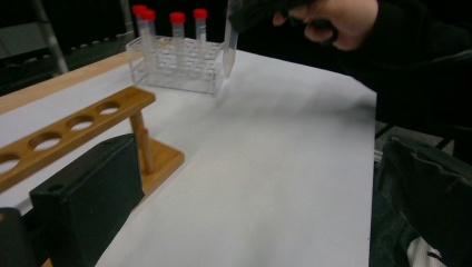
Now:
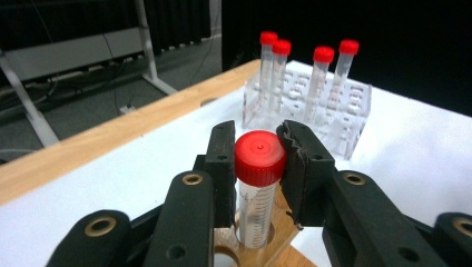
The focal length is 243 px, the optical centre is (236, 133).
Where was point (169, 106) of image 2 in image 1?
[70, 79]
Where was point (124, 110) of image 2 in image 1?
hidden
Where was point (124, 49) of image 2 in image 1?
[22, 46]
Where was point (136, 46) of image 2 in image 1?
[37, 43]
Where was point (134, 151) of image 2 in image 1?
[33, 109]
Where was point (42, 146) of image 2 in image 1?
out of view
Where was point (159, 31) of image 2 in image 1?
[65, 28]
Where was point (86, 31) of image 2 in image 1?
out of view
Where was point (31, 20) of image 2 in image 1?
out of view
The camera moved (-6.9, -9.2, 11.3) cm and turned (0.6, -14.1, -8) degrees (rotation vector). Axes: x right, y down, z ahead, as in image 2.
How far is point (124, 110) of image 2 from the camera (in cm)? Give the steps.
Match in image 1: hidden, so can't triangulate
Estimated depth: about 146.4 cm
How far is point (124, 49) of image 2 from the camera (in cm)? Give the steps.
Match in image 1: (22, 46)
Lens distortion: small
With the camera's turn undone = (22, 46) rotated by (-0.6, 14.1, 8) degrees = (122, 41)
Disparity in y = 41 - 49 = -8 px, too small to triangulate
Estimated depth: about 155.9 cm
